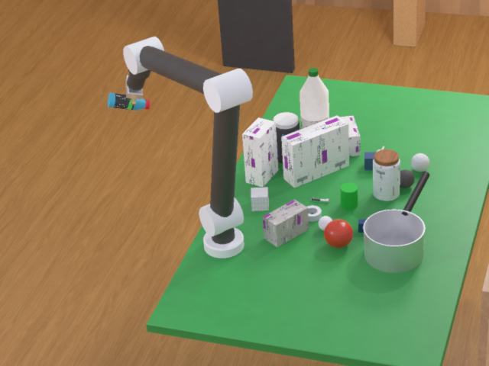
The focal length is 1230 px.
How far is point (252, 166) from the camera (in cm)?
373.9
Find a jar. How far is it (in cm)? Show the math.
Location: (386, 175)
Opposite edges: (386, 149), (386, 200)
Apparent size = 200 − 149 = 51 px
True size ≈ 15.4 cm
Depth = focal length × true size / apparent size = 1230 × 15.4 / 51 = 371.4 cm
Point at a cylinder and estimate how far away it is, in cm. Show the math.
Location: (349, 196)
Opposite edges: (349, 183), (349, 209)
Apparent size = 209 − 183 = 26 px
True size ≈ 7.7 cm
Depth = focal length × true size / apparent size = 1230 × 7.7 / 26 = 364.3 cm
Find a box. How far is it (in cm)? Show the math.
Location: (286, 223)
Opposite edges: (263, 235), (307, 211)
Apparent size = √((307 − 263)² + (235 − 211)²) = 50 px
True size ≈ 14.5 cm
Depth = focal length × true size / apparent size = 1230 × 14.5 / 50 = 356.7 cm
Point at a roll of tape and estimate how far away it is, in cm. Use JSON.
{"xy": [316, 213], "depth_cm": 360.2}
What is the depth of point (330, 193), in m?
3.716
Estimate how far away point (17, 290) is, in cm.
475.8
